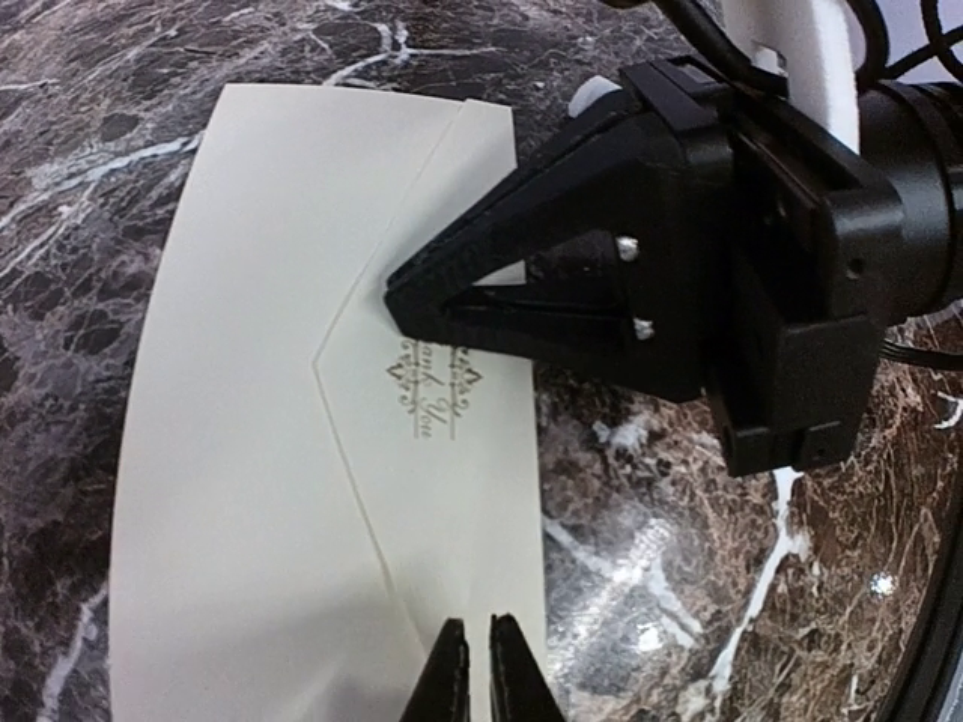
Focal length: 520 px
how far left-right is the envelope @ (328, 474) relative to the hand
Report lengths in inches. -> Estimate: 1.4 in to the left.
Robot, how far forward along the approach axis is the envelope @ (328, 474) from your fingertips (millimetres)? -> 37 mm in the pointing direction.
